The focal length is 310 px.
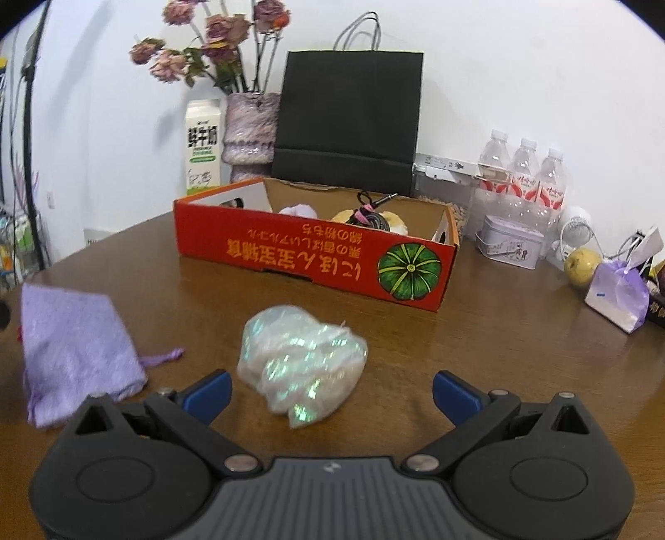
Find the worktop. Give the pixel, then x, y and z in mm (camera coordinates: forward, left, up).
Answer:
(478, 332), at (268, -137, -32)

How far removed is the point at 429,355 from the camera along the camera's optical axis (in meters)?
0.235

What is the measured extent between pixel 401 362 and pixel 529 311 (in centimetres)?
20.5

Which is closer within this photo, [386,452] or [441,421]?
[386,452]

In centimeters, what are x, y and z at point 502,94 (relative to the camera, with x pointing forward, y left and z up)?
(43.3, -32.6, 39.6)

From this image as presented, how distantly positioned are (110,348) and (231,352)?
95mm

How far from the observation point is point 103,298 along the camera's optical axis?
23.6cm

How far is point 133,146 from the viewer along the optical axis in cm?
71.8

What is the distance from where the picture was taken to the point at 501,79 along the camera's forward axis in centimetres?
41.7

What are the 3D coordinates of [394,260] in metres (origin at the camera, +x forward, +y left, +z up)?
(0.277, -0.055, 0.035)

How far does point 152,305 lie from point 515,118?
26.09 inches

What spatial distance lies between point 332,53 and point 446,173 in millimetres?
291

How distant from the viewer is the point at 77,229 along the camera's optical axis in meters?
0.971

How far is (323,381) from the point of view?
5.19 inches

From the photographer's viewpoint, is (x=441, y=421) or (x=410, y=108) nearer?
(x=441, y=421)

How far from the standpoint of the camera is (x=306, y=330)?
0.516 feet

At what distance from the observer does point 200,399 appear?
98 mm

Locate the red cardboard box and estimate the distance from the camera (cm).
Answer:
(316, 257), 30.2 cm

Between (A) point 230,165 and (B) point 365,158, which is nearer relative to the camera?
(B) point 365,158
